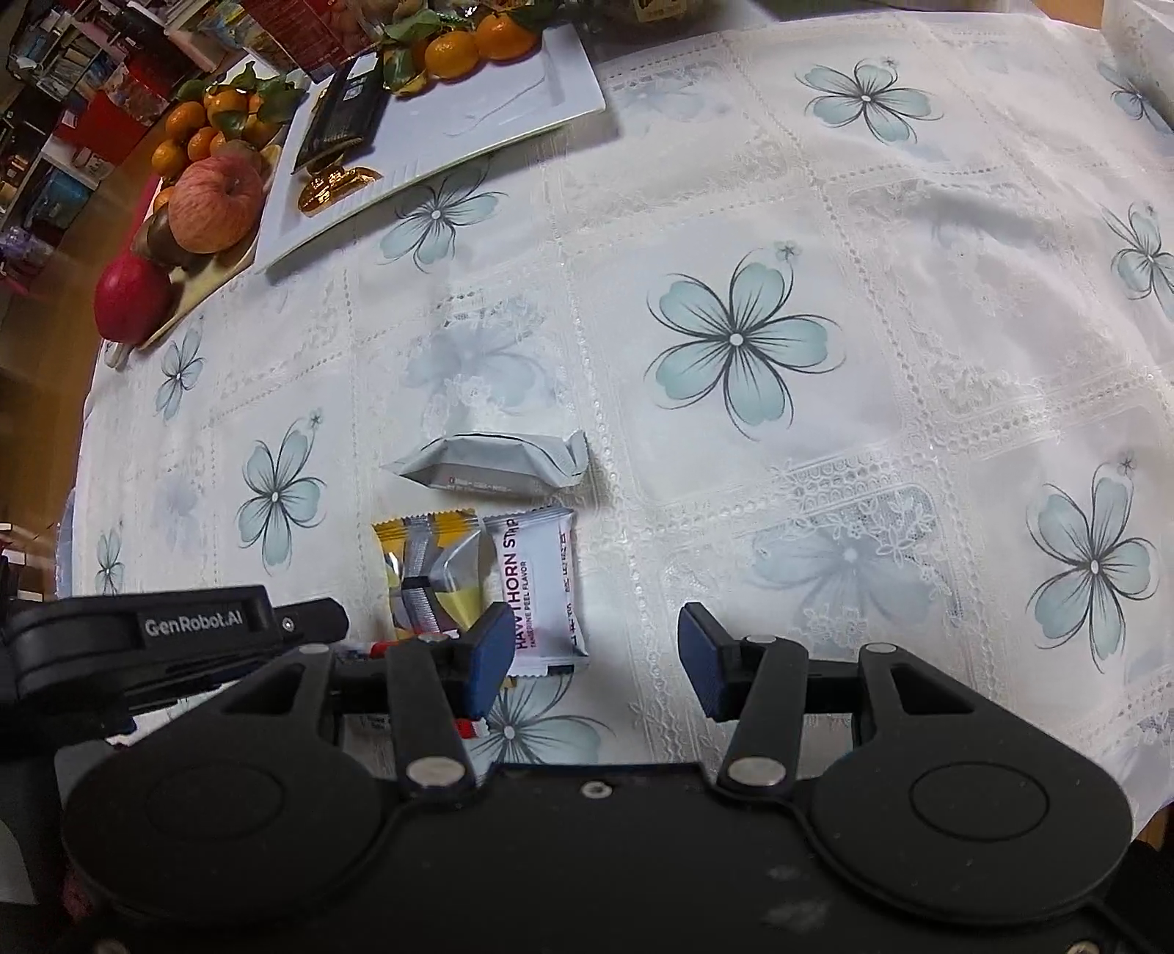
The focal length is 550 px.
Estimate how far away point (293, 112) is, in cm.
34.7
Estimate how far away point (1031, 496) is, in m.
0.17
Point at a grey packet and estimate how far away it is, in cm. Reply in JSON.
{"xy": [527, 465], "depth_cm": 20.2}
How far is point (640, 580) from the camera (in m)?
0.21
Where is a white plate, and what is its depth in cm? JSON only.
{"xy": [425, 133], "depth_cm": 30.0}
